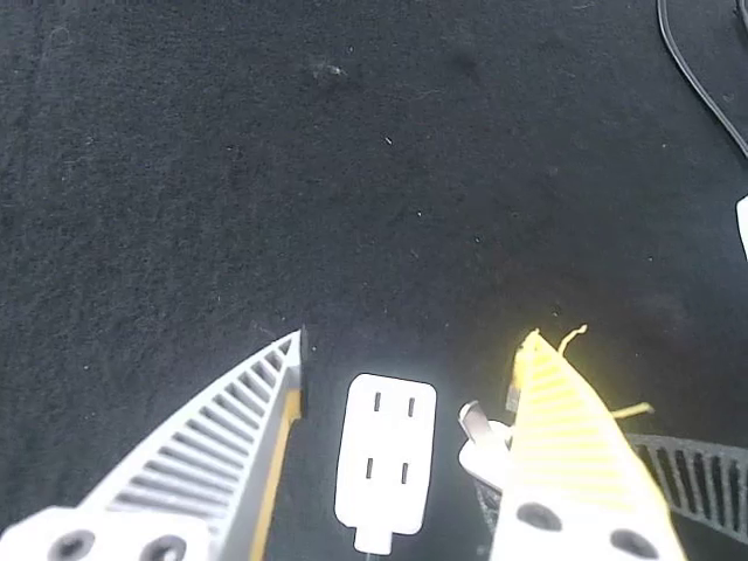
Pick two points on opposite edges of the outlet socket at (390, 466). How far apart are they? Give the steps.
Physical span ~ 3.1 cm
Edge pixels: (338, 459), (430, 472)
Span in pixels = sqrt((430 - 338)**2 + (472 - 459)**2) = 93 px
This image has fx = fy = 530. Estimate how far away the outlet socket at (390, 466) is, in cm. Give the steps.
Distance = focal length * physical span / span in pixels = 530 * 3.1 / 93 = 17.7 cm
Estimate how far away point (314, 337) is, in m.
0.209
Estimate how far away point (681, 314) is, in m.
0.235
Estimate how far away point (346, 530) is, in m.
0.183
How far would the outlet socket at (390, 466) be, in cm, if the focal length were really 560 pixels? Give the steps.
Distance = focal length * physical span / span in pixels = 560 * 3.1 / 93 = 18.7 cm
